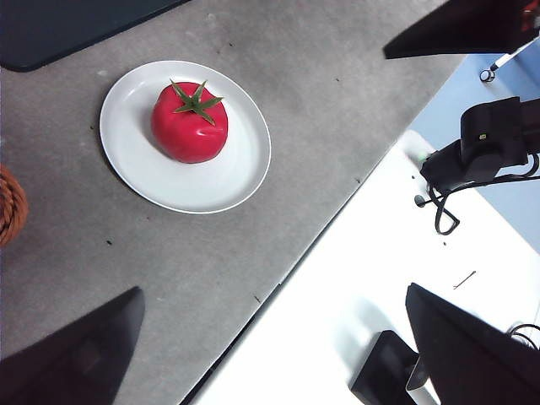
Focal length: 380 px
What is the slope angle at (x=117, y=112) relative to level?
Around 24°.

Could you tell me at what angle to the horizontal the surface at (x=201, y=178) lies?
Around 1°.

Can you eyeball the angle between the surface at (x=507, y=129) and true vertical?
Around 19°.

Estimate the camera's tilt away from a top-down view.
Around 31°.

